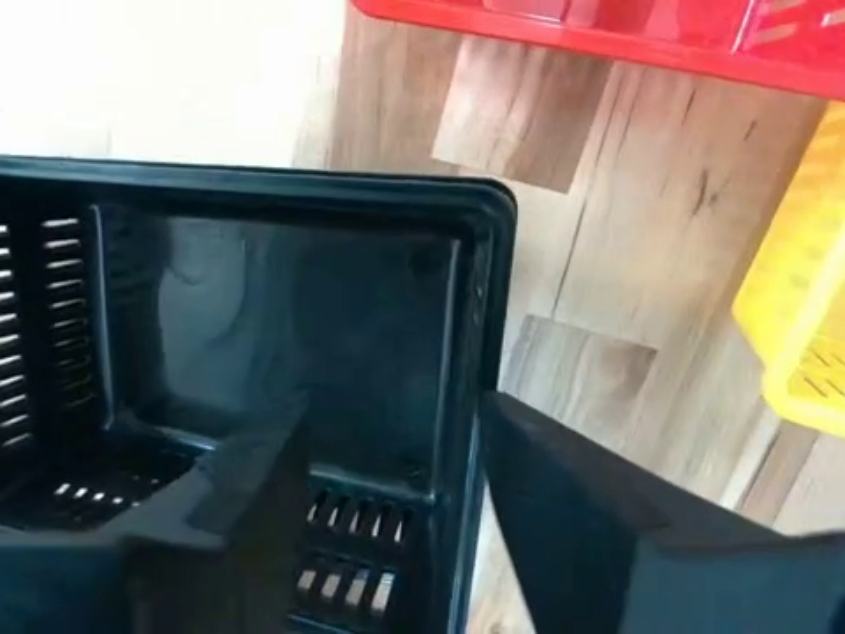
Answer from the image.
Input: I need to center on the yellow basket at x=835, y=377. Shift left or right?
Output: right
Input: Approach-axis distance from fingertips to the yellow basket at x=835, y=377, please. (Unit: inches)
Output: 2.0
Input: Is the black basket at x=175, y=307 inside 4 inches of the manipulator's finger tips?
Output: no
